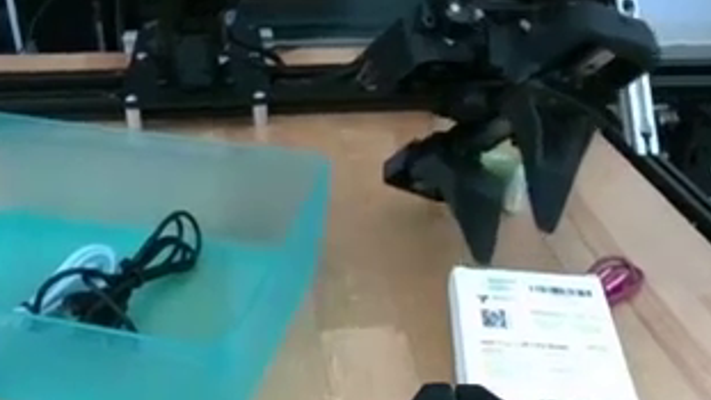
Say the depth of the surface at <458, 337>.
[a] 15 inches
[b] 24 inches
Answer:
[a]
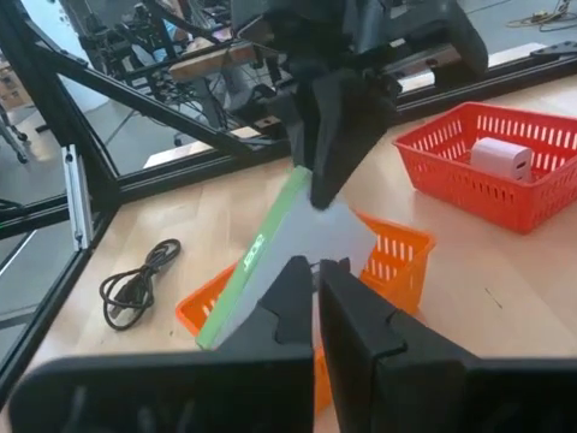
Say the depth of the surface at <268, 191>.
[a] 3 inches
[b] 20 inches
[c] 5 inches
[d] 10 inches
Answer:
[b]
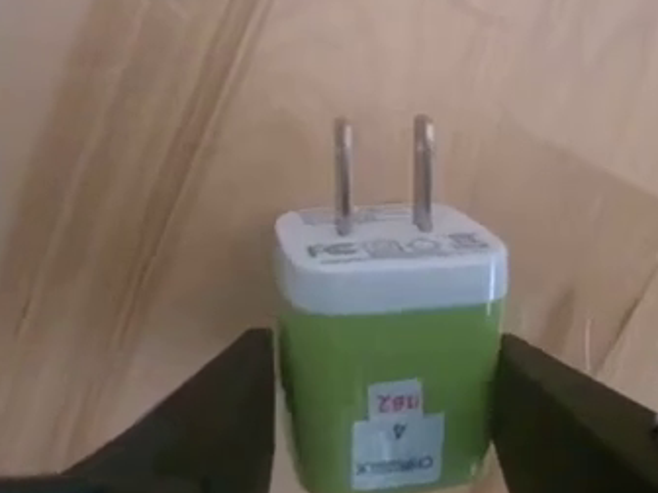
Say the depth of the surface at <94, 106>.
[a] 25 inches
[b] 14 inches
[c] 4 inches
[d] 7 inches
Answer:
[c]
